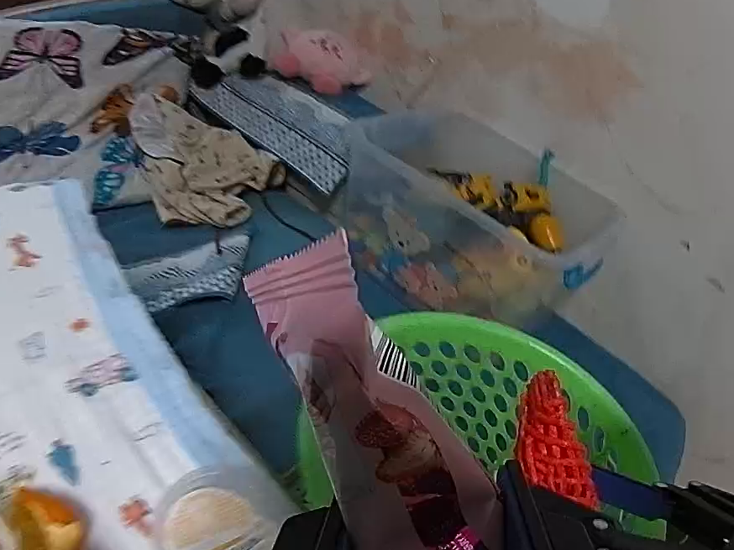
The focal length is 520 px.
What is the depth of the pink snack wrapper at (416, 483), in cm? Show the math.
Actual span: about 3.0 cm
Edges: (342, 513), (474, 460)
Span in the image = sqrt((474 - 342)^2 + (513 - 460)^2) = 142 px
Depth = focal length * actual span / span in the image = 520 * 3.0 / 142 = 11.0 cm
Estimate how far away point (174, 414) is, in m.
0.288
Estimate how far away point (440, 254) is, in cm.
79.2
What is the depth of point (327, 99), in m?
1.008
